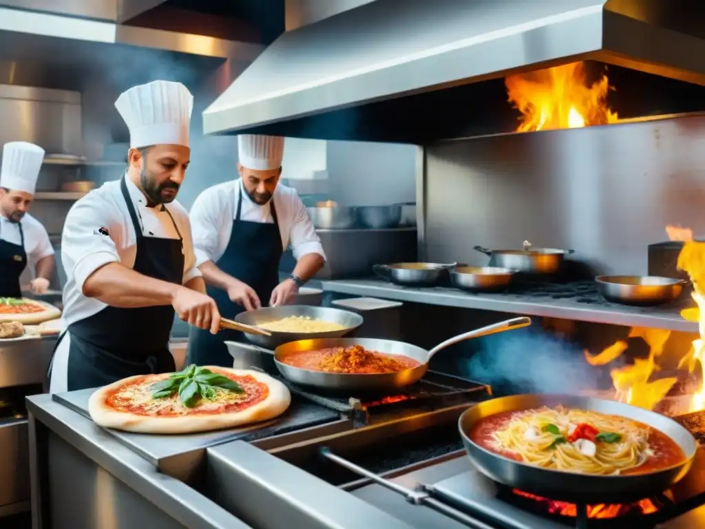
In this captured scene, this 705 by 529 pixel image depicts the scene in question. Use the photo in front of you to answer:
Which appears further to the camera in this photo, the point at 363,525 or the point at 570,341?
the point at 570,341

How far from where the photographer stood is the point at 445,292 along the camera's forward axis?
2939mm

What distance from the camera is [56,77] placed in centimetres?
563

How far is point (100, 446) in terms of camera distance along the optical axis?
1.45 meters

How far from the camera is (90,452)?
59.2 inches

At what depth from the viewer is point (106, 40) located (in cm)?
446

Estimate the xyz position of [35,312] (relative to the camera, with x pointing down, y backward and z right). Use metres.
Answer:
(0.26, -3.64, -1.73)

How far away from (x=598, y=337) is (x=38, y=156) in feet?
13.2

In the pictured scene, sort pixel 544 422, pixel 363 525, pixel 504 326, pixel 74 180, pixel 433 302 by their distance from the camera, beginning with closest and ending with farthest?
pixel 363 525 → pixel 544 422 → pixel 504 326 → pixel 433 302 → pixel 74 180

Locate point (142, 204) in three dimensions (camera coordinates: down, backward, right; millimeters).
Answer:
(-220, -2467, -778)

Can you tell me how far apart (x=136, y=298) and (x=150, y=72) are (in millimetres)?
3499

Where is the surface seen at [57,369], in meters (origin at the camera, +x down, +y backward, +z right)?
(0.39, -2.51, -1.11)

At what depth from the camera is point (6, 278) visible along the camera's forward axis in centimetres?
471

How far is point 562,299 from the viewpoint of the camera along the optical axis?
259 centimetres

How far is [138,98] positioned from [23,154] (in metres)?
2.70

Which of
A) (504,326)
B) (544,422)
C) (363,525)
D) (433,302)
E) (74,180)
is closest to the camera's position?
(363,525)

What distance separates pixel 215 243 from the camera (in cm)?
343

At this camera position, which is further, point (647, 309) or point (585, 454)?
point (647, 309)

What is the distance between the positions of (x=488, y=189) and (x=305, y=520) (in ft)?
8.68

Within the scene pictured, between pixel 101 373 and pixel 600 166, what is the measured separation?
88.8 inches

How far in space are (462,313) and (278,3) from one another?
5.82ft

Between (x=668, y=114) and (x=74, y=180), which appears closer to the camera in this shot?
(x=668, y=114)

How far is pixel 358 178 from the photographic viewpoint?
15.8 feet
